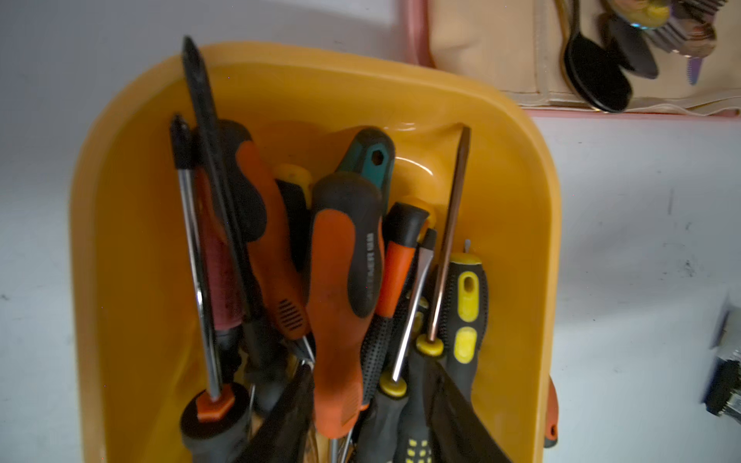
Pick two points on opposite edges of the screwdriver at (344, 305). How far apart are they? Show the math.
Real size ≈ 2.4 cm
Opposite edges: (307, 302), (373, 309)
Apparent size = √((373 − 307)² + (309 − 302)²) = 66 px
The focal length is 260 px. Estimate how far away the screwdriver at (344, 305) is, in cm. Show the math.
Distance from the camera = focal length × real size / apparent size = 260 × 2.4 / 66 = 9.5 cm
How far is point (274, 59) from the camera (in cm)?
7.6
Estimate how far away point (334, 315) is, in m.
0.09
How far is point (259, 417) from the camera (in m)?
0.11
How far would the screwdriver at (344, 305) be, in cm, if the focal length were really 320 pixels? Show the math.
Distance from the camera = focal length × real size / apparent size = 320 × 2.4 / 66 = 11.6 cm
